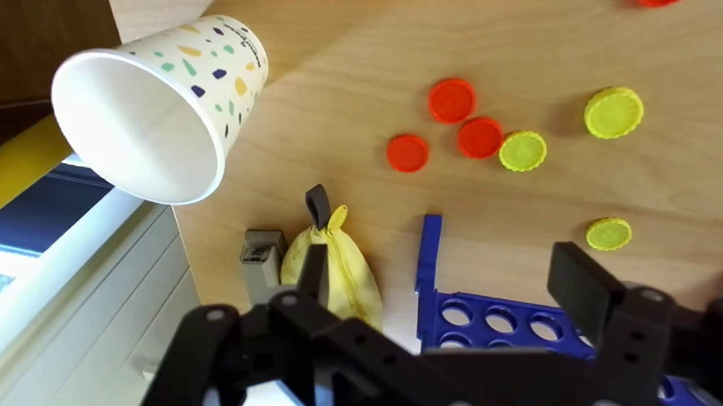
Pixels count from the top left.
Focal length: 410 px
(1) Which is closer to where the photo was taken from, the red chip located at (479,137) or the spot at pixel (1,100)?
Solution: red chip located at (479,137)
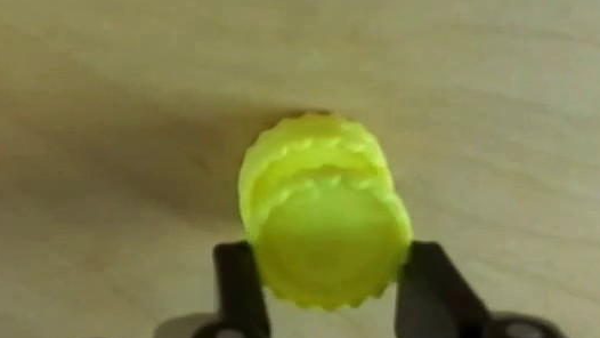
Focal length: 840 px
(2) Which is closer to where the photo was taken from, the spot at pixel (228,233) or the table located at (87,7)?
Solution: table located at (87,7)
